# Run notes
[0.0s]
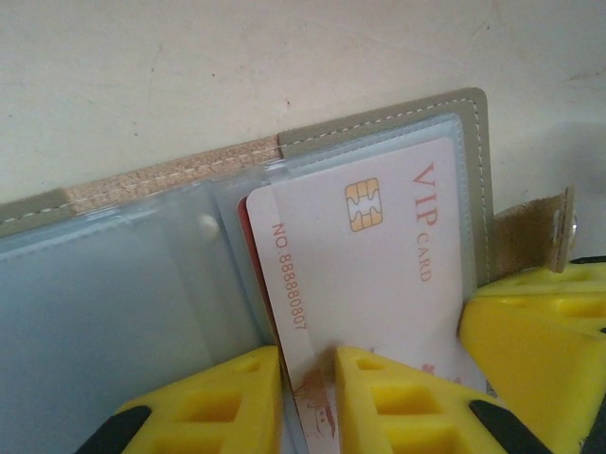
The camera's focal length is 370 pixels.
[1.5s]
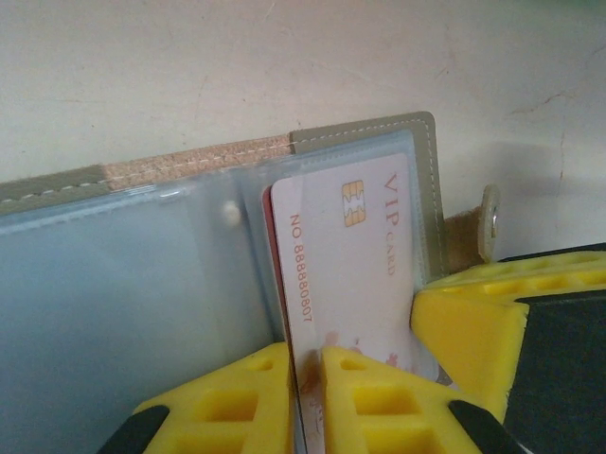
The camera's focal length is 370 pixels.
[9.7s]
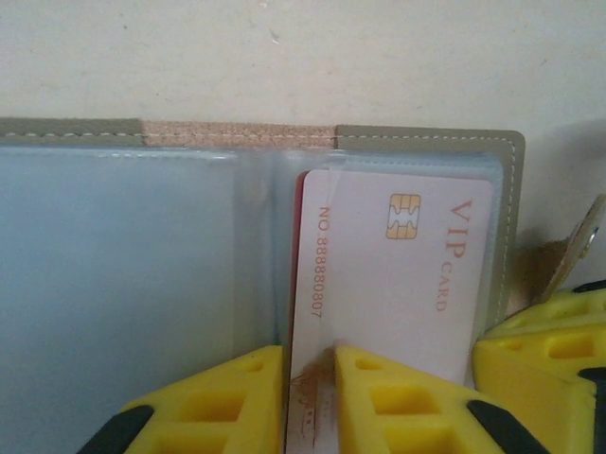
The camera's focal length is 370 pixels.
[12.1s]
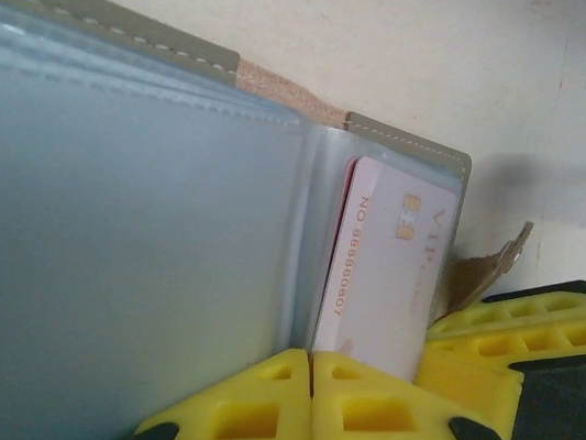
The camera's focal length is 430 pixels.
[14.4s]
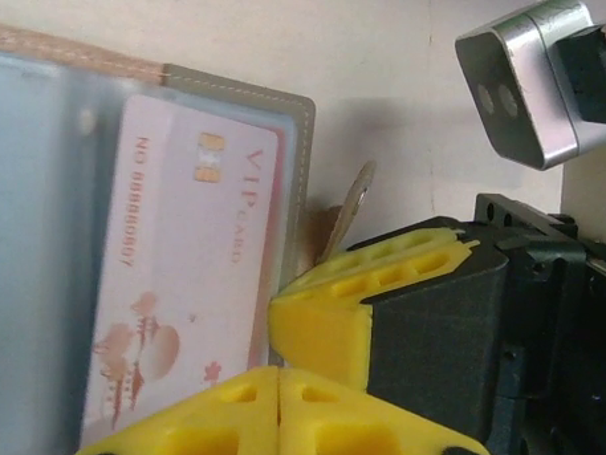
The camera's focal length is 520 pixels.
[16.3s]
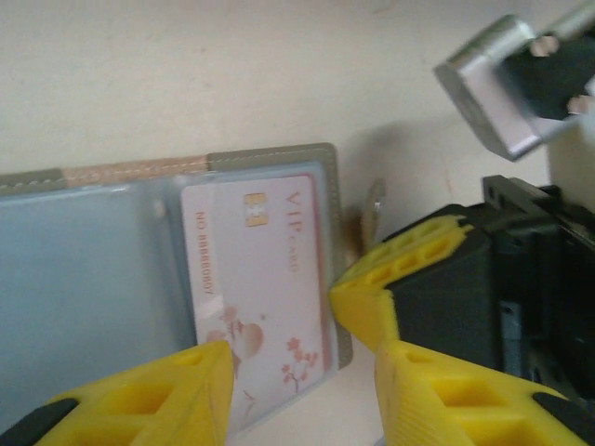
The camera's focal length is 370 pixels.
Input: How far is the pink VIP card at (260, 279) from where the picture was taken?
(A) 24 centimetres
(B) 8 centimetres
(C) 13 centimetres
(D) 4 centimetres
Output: (C)
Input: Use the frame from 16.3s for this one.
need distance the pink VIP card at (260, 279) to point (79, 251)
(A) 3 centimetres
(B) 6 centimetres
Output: (B)
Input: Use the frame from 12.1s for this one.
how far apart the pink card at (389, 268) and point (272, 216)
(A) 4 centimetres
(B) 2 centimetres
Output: (A)
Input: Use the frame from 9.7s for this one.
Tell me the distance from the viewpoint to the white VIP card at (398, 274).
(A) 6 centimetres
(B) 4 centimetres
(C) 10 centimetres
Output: (C)
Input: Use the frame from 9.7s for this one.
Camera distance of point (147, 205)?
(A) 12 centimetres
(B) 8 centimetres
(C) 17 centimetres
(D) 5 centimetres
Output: (B)
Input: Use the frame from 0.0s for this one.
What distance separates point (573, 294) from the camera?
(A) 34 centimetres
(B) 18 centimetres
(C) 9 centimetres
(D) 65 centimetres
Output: (C)
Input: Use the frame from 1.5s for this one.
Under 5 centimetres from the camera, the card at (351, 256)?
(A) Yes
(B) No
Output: (B)
